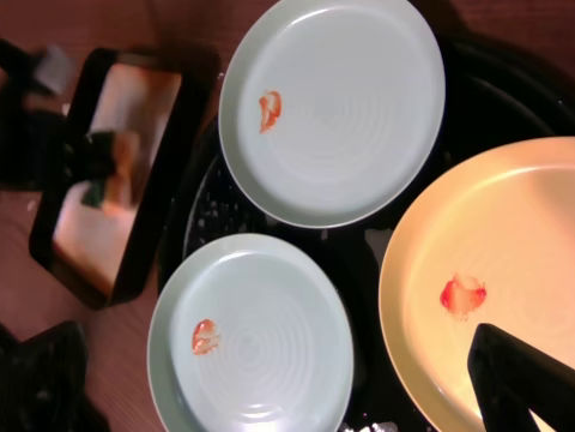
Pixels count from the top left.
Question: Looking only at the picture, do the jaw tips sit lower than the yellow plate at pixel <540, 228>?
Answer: yes

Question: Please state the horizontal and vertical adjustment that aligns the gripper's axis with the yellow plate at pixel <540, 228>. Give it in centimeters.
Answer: right: 15.4 centimeters; down: 2.9 centimeters

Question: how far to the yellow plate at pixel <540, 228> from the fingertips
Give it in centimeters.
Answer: 20.3 centimeters

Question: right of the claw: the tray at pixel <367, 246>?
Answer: yes

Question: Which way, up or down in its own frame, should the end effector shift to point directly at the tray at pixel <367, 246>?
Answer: down

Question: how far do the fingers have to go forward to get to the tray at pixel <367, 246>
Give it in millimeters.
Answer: 185 millimeters

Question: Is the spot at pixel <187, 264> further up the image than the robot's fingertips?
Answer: yes

